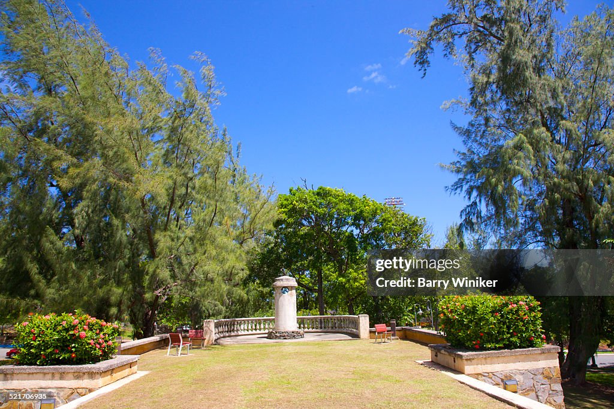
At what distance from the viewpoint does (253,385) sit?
7.16 meters

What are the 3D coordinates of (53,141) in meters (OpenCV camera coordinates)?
(-8.63, -2.14, 14.05)

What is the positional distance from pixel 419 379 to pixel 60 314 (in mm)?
11244

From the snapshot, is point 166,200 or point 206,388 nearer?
point 206,388

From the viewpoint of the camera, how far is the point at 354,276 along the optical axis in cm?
2630

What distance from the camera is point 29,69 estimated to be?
47.4 feet

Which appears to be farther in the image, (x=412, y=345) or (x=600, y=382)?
(x=600, y=382)

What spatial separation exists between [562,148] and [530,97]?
2326 mm

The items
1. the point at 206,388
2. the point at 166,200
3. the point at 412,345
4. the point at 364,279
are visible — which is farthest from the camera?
the point at 364,279

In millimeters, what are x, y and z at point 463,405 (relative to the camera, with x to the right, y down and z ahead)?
(2094, 2701, 5539)

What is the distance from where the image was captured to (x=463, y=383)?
269 inches

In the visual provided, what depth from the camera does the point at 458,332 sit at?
827 centimetres

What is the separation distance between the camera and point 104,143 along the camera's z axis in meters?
14.1

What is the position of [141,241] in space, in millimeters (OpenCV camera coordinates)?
(-6158, 1363, 15398)

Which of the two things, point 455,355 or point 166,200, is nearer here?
point 455,355

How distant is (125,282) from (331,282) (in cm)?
1635

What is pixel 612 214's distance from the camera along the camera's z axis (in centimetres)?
1257

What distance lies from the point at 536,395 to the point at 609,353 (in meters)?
40.8

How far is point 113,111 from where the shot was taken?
48.9ft

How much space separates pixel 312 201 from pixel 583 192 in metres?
16.9

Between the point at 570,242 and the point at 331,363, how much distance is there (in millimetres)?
9669

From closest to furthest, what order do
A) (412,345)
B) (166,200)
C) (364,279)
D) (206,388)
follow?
(206,388)
(412,345)
(166,200)
(364,279)

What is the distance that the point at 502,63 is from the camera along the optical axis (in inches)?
584
